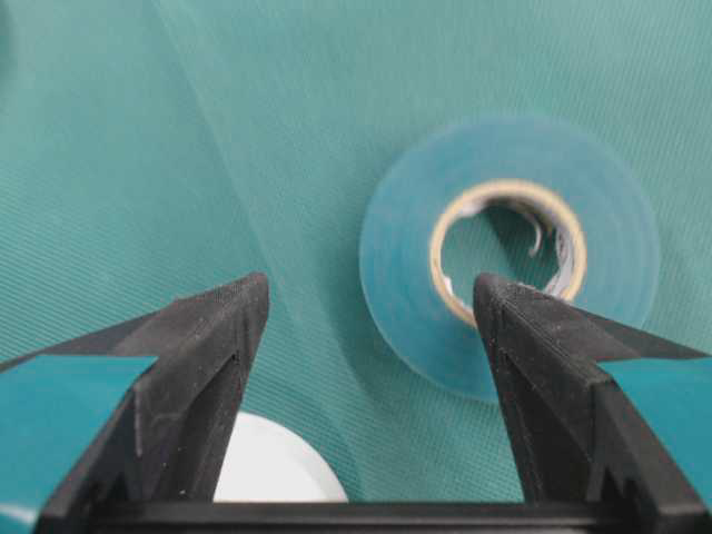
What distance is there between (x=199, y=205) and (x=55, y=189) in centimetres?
4.3

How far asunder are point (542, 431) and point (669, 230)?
0.282 feet

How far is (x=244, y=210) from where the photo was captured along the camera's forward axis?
0.645 ft

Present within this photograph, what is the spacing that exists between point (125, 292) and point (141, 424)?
117 millimetres

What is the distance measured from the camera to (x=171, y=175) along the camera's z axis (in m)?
0.199

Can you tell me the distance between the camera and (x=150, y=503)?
3.50 inches

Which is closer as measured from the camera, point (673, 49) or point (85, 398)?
point (85, 398)

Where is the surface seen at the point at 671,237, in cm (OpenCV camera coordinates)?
(8.6, -0.6, 18.5)

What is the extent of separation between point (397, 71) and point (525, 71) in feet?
0.113

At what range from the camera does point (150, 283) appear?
199mm

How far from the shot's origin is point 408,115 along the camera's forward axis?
0.193 m

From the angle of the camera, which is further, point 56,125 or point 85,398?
point 56,125

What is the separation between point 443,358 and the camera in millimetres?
172

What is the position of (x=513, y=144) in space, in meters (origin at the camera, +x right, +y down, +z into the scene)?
(0.041, -0.029, 0.172)

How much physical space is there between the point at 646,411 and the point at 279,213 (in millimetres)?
126

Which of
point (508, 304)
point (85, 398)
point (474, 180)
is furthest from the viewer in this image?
point (474, 180)

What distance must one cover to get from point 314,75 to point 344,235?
45 mm

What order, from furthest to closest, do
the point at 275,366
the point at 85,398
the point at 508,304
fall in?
the point at 275,366 > the point at 508,304 > the point at 85,398

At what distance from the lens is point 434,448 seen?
19.0 cm

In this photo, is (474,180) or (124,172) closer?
(474,180)

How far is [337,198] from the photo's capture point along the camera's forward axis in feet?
0.637

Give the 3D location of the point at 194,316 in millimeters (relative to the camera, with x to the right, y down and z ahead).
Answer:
(-27, 10, 125)

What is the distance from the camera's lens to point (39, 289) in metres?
0.202
